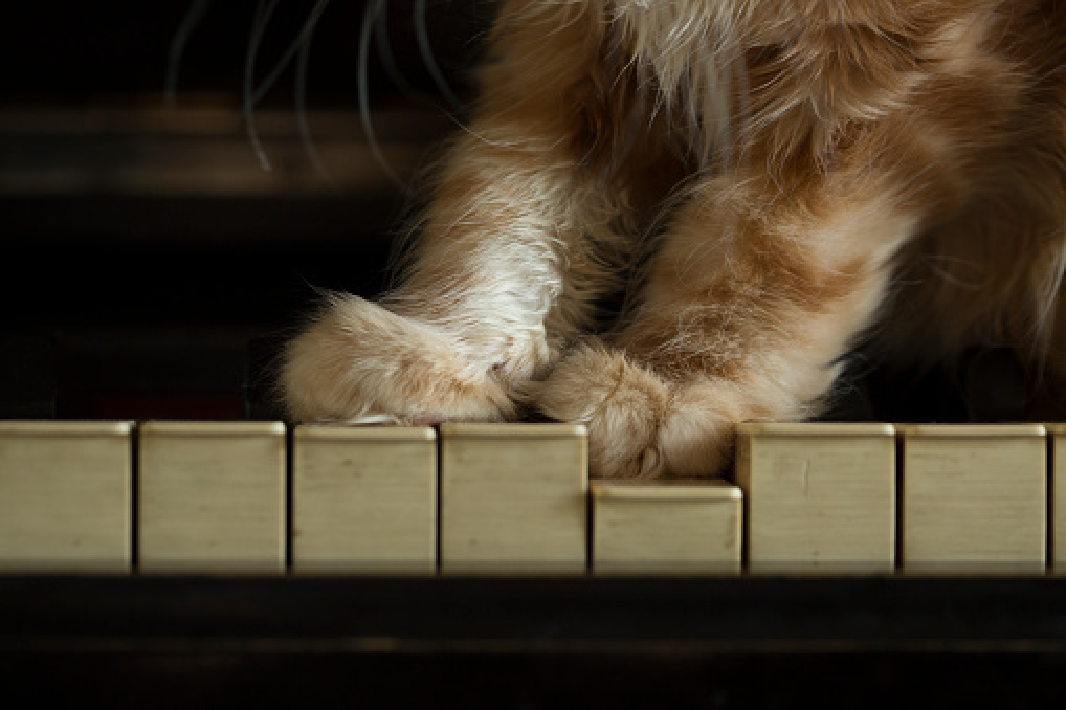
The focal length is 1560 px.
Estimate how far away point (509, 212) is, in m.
0.291
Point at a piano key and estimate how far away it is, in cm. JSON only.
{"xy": [817, 497], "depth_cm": 24.0}
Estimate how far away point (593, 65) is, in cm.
29.0
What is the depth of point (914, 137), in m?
0.279
